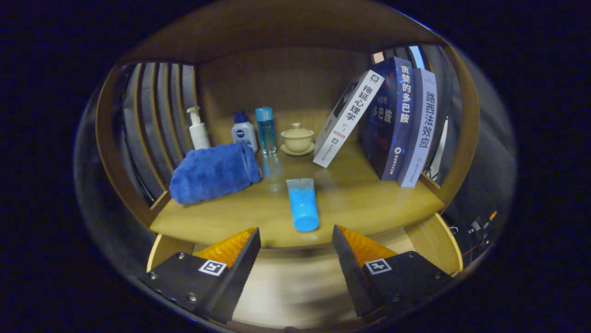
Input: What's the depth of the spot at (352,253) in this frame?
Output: 9.0 cm
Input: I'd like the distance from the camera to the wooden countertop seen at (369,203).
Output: 21.5 cm
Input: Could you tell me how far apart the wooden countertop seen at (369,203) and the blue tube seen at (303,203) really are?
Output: 11.2 cm
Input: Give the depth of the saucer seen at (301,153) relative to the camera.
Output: 36.9 cm
